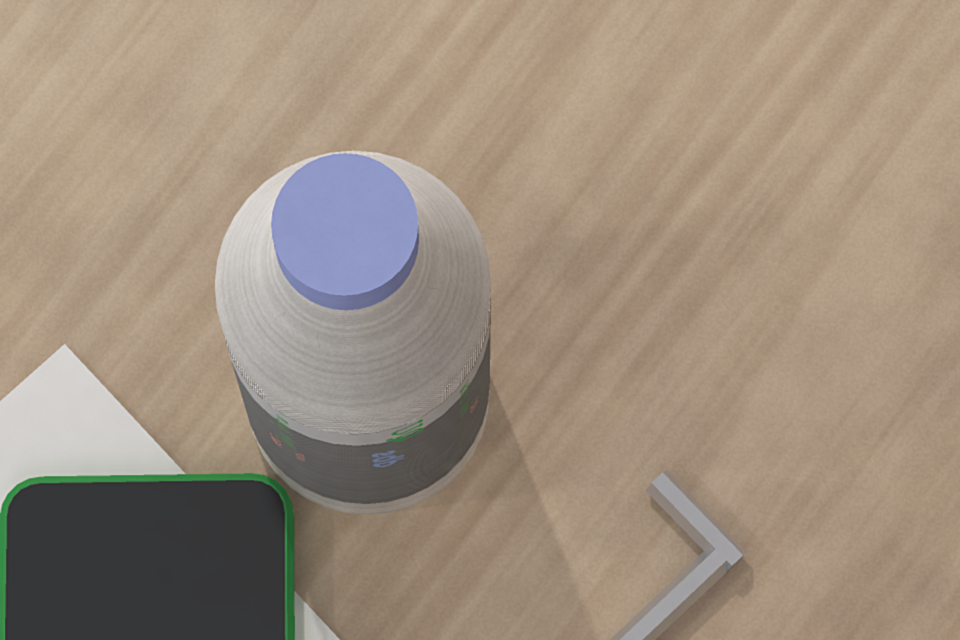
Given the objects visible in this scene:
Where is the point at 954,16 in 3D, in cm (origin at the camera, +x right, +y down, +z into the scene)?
(12.1, -7.7, 93.5)

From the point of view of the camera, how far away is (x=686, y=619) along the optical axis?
0.899 metres

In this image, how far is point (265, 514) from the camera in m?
0.895

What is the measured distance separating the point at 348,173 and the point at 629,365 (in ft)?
0.585

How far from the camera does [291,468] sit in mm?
876

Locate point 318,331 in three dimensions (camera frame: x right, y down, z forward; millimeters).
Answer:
(-34, 2, 772)

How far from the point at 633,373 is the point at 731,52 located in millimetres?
87

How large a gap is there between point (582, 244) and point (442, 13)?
0.070 metres

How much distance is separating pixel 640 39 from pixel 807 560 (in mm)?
139

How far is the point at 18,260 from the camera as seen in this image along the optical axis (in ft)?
3.018

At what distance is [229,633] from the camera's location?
889 millimetres

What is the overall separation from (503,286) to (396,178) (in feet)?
0.554

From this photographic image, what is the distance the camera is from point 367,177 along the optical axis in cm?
75.2

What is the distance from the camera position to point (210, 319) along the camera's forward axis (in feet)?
3.007

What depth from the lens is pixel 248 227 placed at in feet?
2.594

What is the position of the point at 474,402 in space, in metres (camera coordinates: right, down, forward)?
(-0.001, 0.019, 0.851)

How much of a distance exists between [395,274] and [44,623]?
0.186 meters

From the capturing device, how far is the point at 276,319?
0.777 metres
